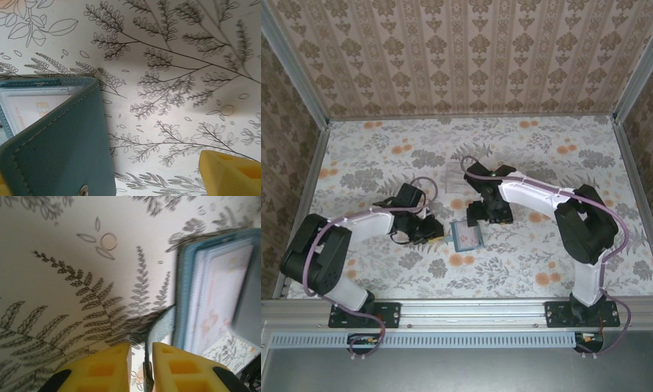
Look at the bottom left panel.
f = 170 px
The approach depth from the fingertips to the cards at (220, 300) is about 4.3 centimetres.
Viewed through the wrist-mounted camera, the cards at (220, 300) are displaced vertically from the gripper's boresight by 0.6 centimetres up.
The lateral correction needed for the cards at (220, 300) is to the right.
